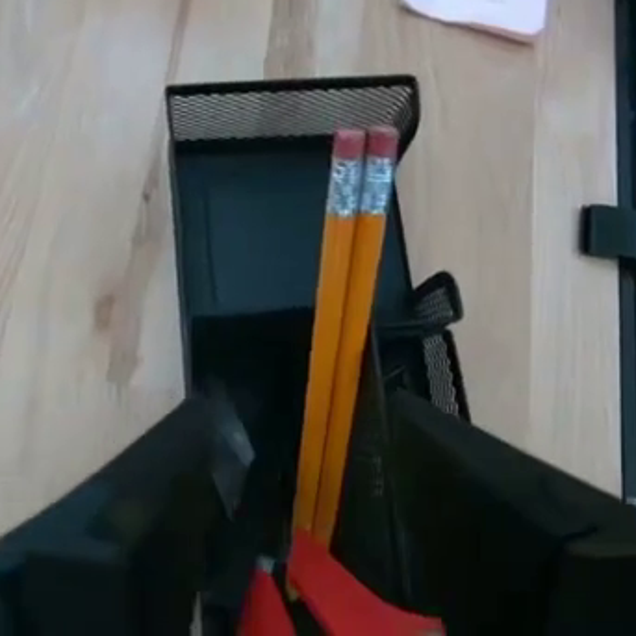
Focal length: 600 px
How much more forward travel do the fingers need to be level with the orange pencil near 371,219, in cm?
3.2 centimetres
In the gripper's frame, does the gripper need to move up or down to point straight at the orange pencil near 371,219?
up
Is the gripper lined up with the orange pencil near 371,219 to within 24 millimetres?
nope
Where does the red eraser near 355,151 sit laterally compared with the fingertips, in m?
right 0.015 metres
